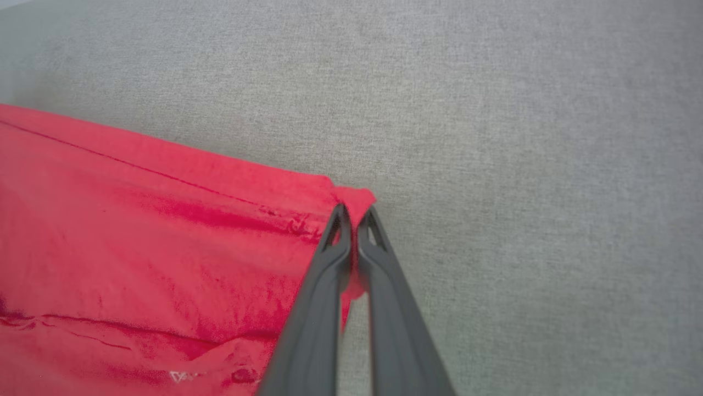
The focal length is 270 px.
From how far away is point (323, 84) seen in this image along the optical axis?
19.7 cm

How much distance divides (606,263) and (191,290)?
0.245 metres

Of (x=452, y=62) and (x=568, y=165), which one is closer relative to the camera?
(x=568, y=165)

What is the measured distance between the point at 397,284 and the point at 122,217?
21.1 cm

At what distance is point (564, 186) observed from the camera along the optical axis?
0.155 meters

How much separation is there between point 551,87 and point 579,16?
0.228 ft

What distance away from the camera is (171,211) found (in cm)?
17.8

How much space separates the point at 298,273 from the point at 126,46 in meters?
0.286

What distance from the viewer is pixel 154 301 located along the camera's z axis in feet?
0.557

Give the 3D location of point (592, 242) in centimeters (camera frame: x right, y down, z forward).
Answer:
(13.7, 2.7, 14.6)

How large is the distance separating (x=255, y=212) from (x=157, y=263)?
8.0 centimetres

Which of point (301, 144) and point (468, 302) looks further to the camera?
point (301, 144)

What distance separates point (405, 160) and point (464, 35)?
0.355 feet

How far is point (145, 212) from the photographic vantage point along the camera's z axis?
0.183 metres

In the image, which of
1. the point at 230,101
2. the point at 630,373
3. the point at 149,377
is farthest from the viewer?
the point at 230,101

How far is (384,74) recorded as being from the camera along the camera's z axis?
0.192m

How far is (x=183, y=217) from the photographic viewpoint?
0.578 feet

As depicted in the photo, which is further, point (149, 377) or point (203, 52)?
point (203, 52)

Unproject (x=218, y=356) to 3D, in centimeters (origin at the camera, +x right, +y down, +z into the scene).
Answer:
(-7.7, 9.4, 15.3)

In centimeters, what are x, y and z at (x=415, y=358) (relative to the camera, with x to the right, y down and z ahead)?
(1.4, 3.4, 5.5)

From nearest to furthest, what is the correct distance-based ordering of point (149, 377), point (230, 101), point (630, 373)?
point (630, 373)
point (149, 377)
point (230, 101)

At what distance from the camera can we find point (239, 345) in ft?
0.498

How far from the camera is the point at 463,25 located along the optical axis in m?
0.196
